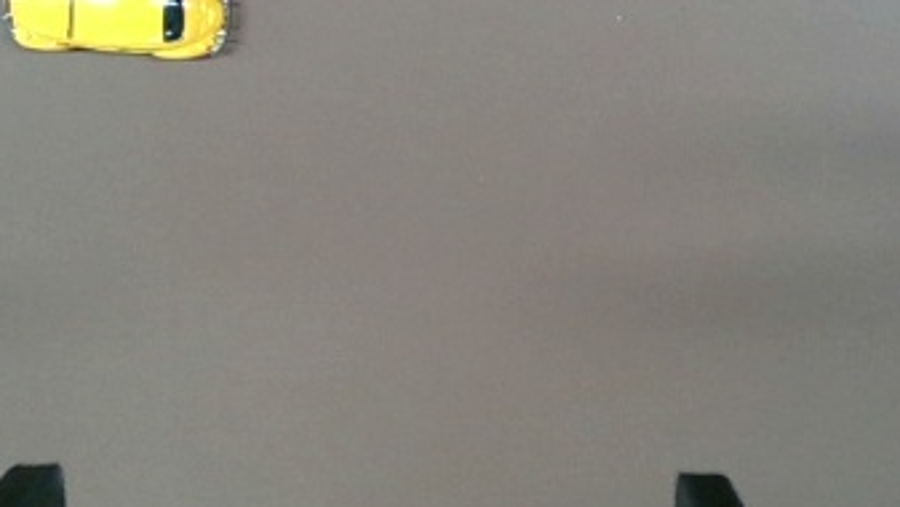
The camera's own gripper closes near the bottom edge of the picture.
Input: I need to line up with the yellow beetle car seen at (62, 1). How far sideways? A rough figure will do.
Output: 171 mm to the left
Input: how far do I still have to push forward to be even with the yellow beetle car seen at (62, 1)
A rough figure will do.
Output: 346 mm
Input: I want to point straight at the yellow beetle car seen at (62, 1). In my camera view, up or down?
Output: up
